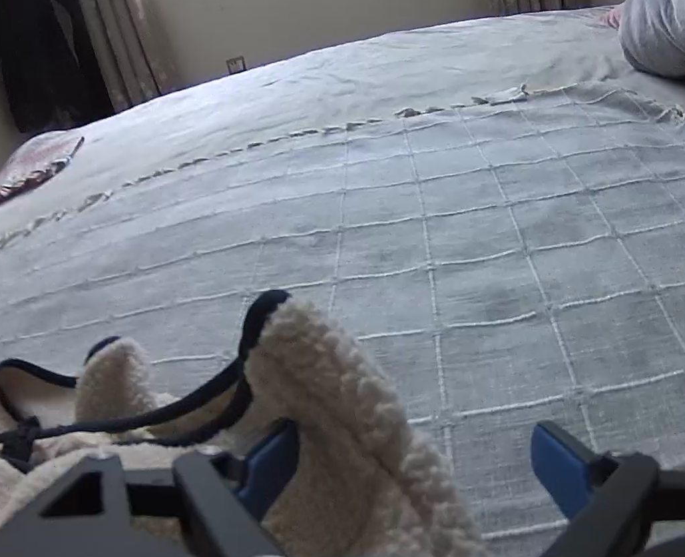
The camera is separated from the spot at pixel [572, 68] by 0.654 m.
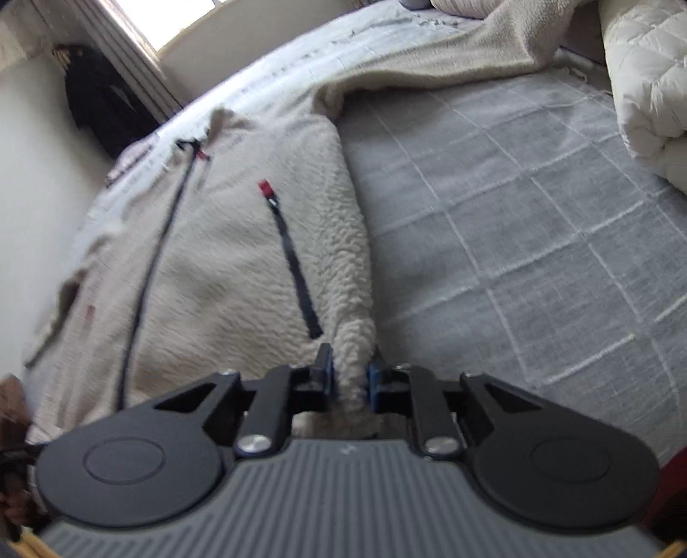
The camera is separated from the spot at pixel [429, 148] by 0.262 m.
